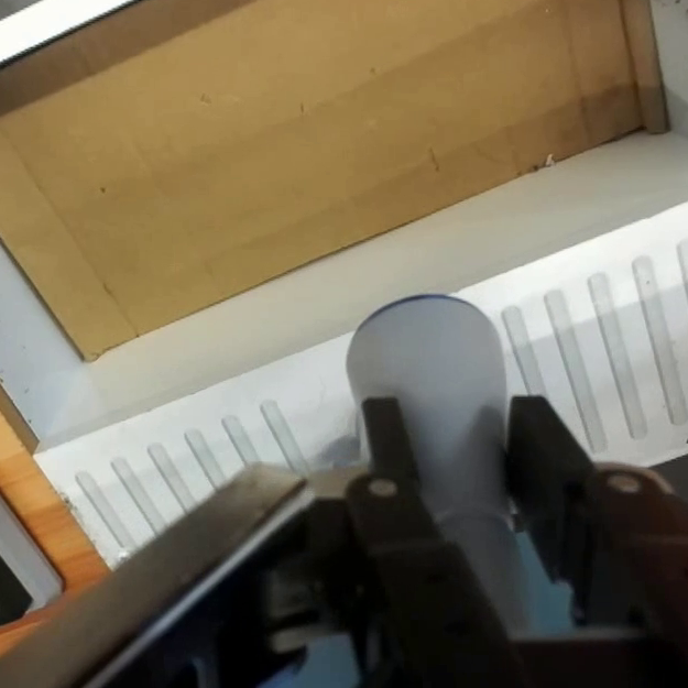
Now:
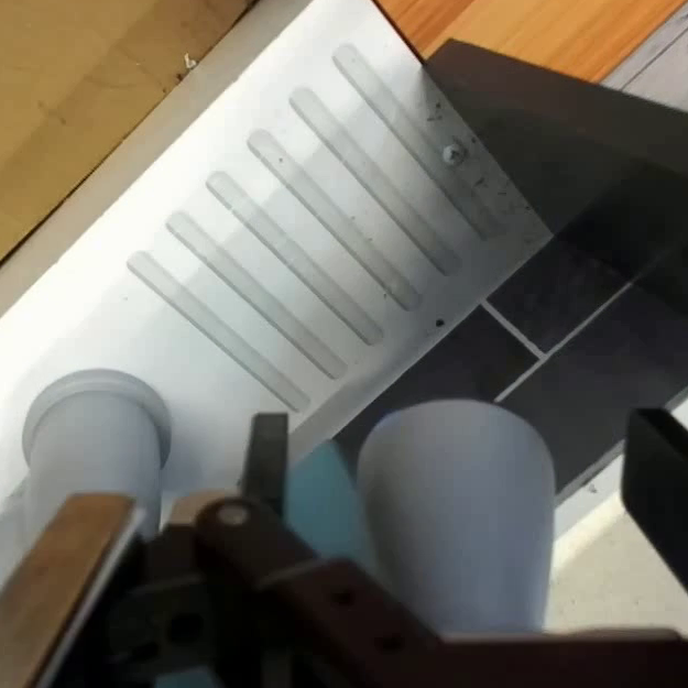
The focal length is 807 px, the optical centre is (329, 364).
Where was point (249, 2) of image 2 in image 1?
[617, 135]
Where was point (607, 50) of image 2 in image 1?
out of view
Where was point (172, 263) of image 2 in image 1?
[532, 323]
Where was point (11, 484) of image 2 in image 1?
[328, 434]
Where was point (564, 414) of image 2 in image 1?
out of view
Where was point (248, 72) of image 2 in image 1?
[660, 215]
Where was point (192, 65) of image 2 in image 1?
[550, 163]
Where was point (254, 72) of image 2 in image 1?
[665, 216]
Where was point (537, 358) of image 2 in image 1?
out of view
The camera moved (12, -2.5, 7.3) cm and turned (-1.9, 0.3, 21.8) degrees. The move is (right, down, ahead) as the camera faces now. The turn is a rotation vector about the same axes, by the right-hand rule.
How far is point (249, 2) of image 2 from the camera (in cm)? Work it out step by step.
Match in image 1: (617, 135)
Lens distortion: small
With the camera's turn undone = (617, 135) rotated by (1.9, -0.3, -21.8) degrees = (504, 16)
Disparity in x = 504 − 249 = 255 px
Pixels from centre = 504 − 329 = 175 px
Depth = (focal length × move right − pixels from centre × move ahead) ÷ disparity = (807 × 12 − 175 × 7.3) ÷ 255 = (9684 − 1277.5) ÷ 255 = 8406.5 ÷ 255 = 33.0 cm
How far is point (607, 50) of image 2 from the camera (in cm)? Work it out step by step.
Match in image 1: out of view, so can't triangulate
Depth by eye ≈ 26.3 cm
